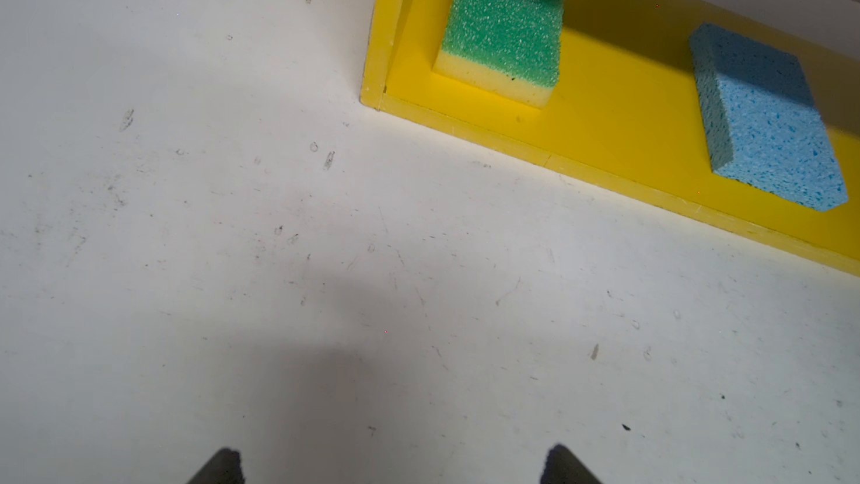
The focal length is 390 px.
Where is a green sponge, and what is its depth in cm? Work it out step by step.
Position in the image: (501, 18)
Edge pixels: (452, 1), (562, 28)
Apparent span = √((562 − 452)² + (28 − 1)²) = 113 px
Physical span ≈ 6.7 cm
Depth = focal length × physical span / apparent span = 390 × 6.7 / 113 = 23.1 cm
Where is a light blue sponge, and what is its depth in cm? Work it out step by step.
Position in the image: (769, 120)
Edge pixels: (725, 29), (788, 200)
Apparent span = √((788 − 725)² + (200 − 29)²) = 182 px
Physical span ≈ 12.5 cm
Depth = focal length × physical span / apparent span = 390 × 12.5 / 182 = 26.8 cm
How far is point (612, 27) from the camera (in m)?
0.278
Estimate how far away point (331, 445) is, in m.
0.153
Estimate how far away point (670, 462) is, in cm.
17.4
